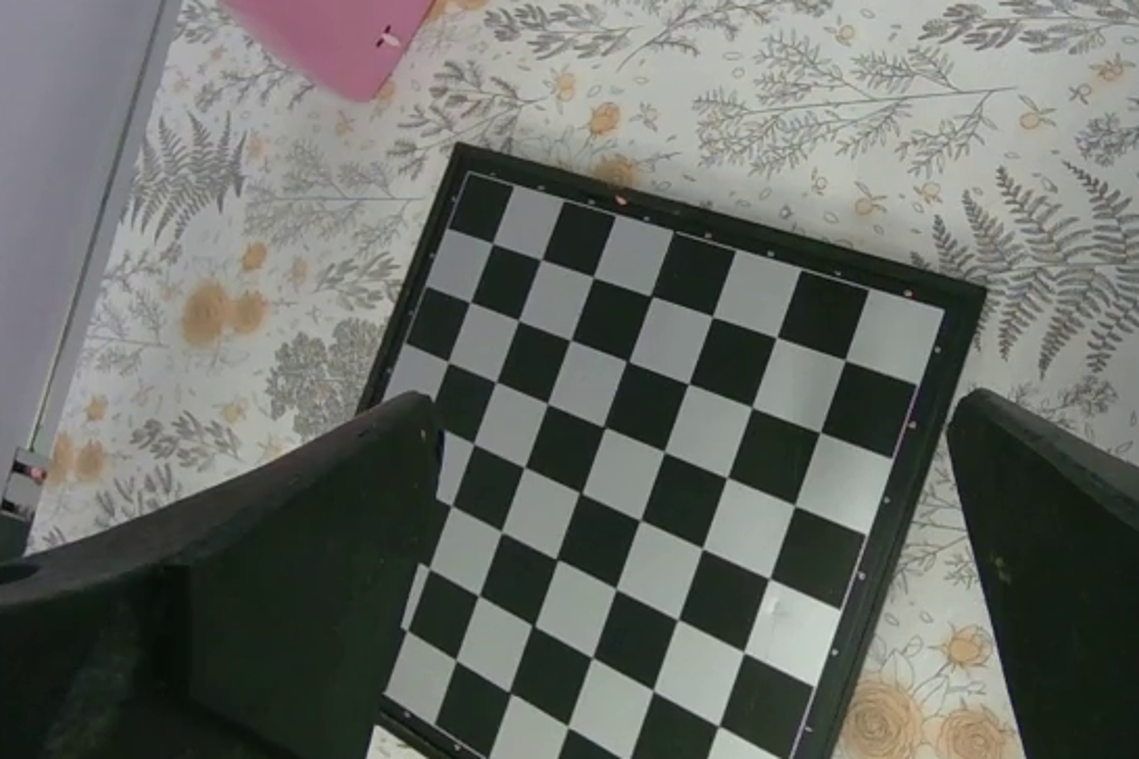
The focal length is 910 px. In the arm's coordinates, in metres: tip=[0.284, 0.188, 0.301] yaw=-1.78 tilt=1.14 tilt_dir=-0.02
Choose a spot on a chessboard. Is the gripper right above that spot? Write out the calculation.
Chessboard: at (687, 370)
Where the gripper would land: (949, 471)
Gap right in the picture ≈ -0.122 m
Gap up in the picture ≈ 0.052 m
Picture right, in the arm's axes = (cos(yaw), sin(yaw)) = (cos(-1.78), sin(-1.78)) = (-0.208, -0.978)
Picture up, in the arm's axes = (-sin(yaw), cos(yaw)) = (0.978, -0.208)
Move = gap right · picture right + gap up · picture up = -0.122 · (-0.208, -0.978) + 0.052 · (0.978, -0.208) = (0.076, 0.108) m
Goal = tip + move = (0.284, 0.188) + (0.076, 0.108) = (0.360, 0.296) m
Distance to move = √(0.076² + 0.108²) = 0.132 m
Lined up (within 0.02 m)? 0.132 ≥ 0.02, so no
